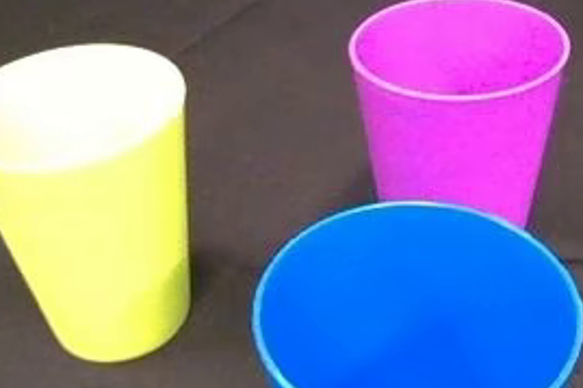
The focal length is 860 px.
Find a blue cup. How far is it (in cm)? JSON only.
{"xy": [419, 326], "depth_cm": 20.5}
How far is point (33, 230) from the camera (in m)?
0.223
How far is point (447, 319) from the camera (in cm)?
20.2
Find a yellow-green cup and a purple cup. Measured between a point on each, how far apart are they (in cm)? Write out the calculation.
Yellow-green cup: pixel (68, 139), depth ≈ 26.6 cm
Purple cup: pixel (458, 74), depth ≈ 29.0 cm
Difference across the image ≈ 12.7 cm
Depth difference = 29.0 - 26.6 = 2.4 cm
Distance = √(difference across the image² + depth difference²) = √(12.7² + 2.4²) = 12.9 cm
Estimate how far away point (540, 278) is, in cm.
17.4
